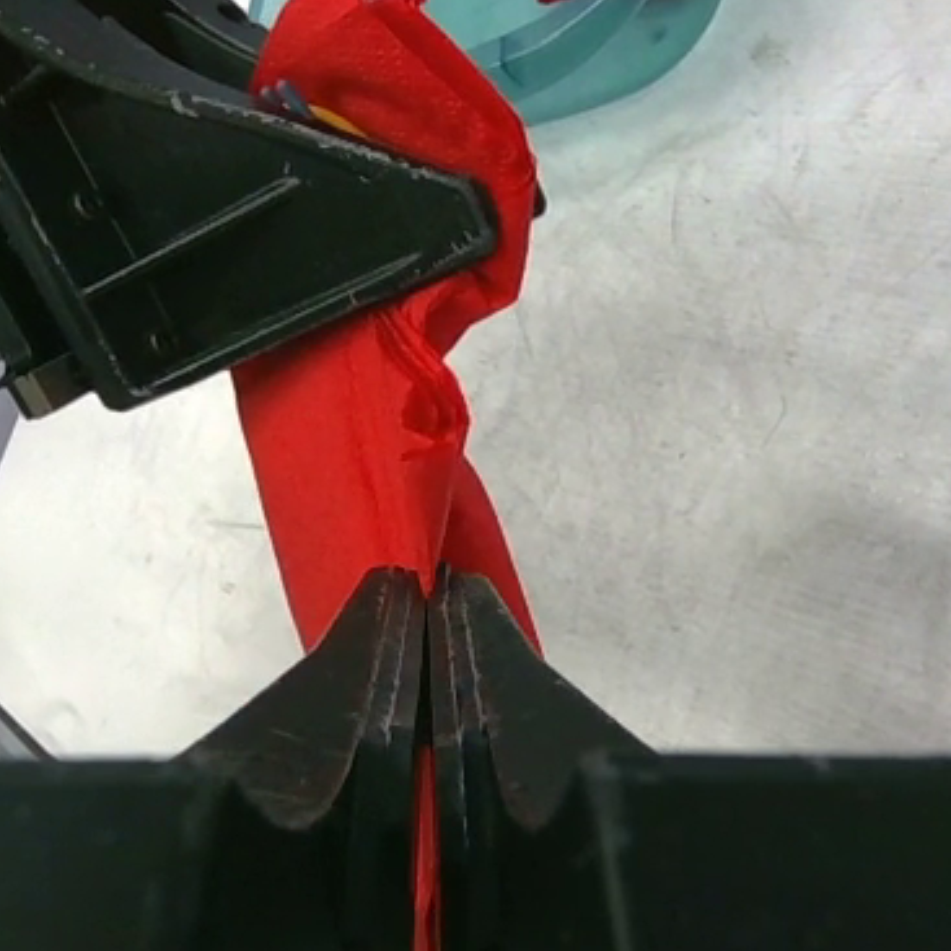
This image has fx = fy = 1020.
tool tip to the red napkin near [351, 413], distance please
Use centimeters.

about 4.7 centimeters

